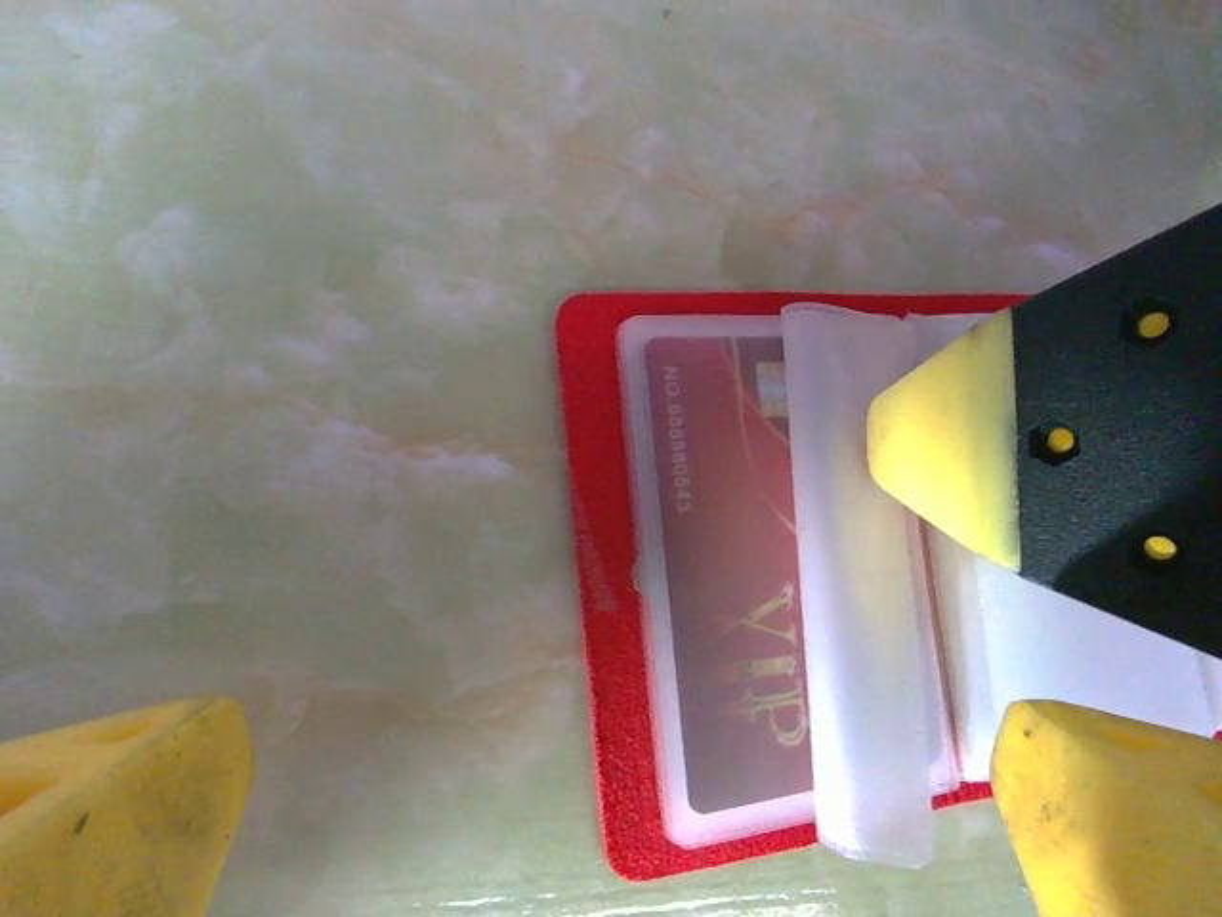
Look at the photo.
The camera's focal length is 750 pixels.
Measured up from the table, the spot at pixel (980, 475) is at five centimetres.
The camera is fourteen centimetres above the table.
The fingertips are four centimetres off the table.
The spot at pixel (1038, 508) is six centimetres above the table.
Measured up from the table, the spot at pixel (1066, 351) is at six centimetres.
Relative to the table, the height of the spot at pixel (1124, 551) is seven centimetres.
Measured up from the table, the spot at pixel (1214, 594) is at seven centimetres.
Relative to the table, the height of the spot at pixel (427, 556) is zero centimetres.
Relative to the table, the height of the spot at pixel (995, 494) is five centimetres.
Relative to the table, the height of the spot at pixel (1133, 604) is six centimetres.
